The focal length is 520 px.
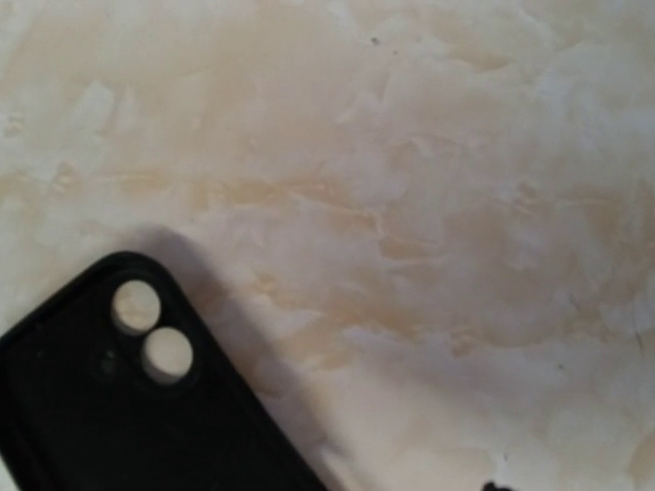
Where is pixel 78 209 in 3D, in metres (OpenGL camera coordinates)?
(-0.079, 0.012, -0.159)

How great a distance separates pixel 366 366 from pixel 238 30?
0.117m

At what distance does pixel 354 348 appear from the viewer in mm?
155

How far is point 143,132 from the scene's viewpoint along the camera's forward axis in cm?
16.2

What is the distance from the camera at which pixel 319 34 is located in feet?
0.547

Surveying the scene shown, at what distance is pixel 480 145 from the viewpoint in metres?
0.163

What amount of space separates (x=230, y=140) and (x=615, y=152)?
5.08 inches

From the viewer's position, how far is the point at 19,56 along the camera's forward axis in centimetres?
16.6

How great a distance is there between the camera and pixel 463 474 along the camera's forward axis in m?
0.151

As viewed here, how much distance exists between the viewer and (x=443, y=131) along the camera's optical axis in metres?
0.163

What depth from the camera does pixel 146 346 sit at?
154mm

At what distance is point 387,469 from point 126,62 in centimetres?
15.6

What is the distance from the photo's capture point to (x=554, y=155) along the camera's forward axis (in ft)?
0.533

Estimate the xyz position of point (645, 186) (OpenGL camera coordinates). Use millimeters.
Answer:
(111, 20, -162)

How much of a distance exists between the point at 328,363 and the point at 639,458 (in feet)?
0.361

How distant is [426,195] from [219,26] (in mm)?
89

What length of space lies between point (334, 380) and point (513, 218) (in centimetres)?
7.5

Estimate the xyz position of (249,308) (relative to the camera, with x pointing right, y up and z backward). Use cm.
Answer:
(-2.2, -1.9, -15.6)
